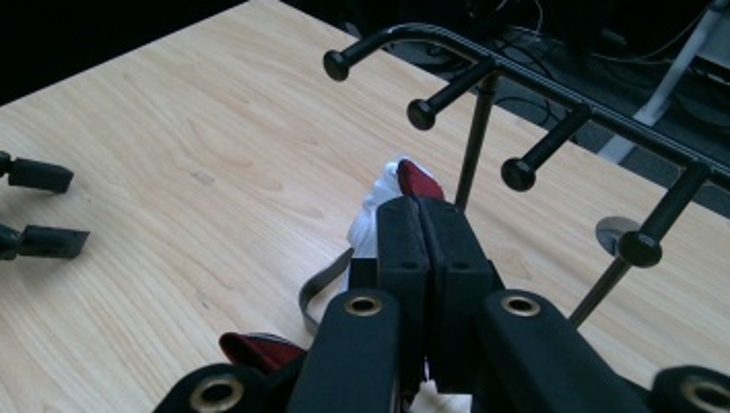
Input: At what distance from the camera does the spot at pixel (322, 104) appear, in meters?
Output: Its depth is about 0.479 m.
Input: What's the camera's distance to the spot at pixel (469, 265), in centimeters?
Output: 8.0 cm from the camera.
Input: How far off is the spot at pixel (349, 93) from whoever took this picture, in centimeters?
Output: Close to 49.2 cm.
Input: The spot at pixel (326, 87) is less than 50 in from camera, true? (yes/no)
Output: yes
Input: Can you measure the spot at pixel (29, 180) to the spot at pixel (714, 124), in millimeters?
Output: Approximately 1877 mm.
